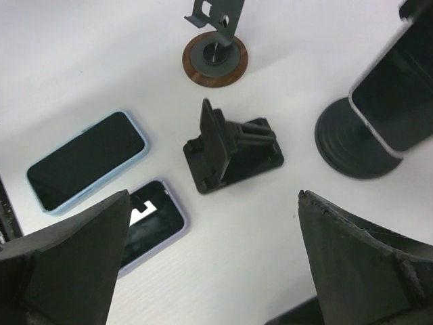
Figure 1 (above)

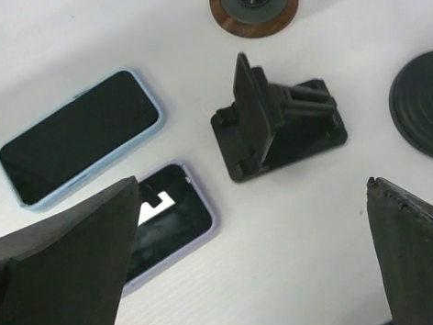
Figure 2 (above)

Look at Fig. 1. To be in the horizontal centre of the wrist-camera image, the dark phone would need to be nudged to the right.
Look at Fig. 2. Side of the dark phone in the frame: left.
